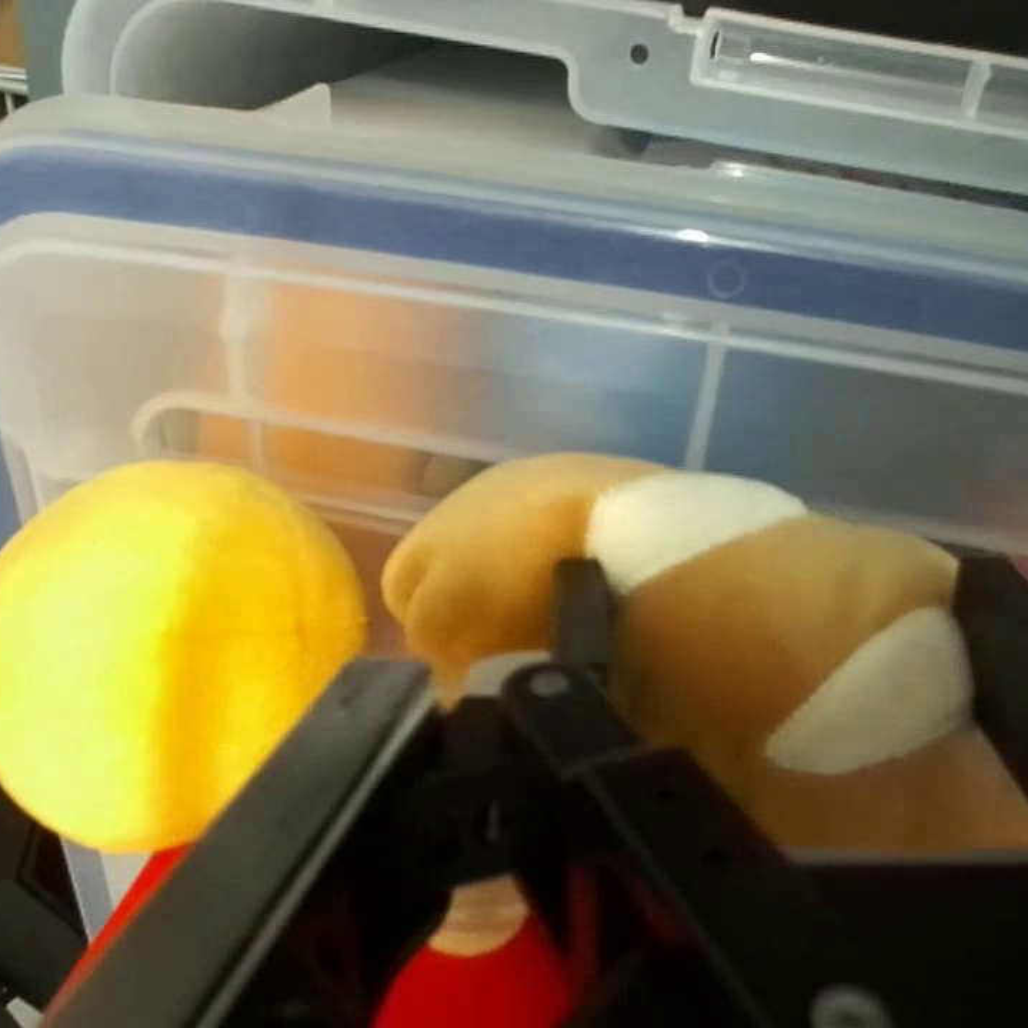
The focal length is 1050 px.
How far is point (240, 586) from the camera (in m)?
0.164
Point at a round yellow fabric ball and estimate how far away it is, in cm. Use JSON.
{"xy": [157, 657], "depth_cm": 15.8}
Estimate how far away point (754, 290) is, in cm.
17.2
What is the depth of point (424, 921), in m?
0.117
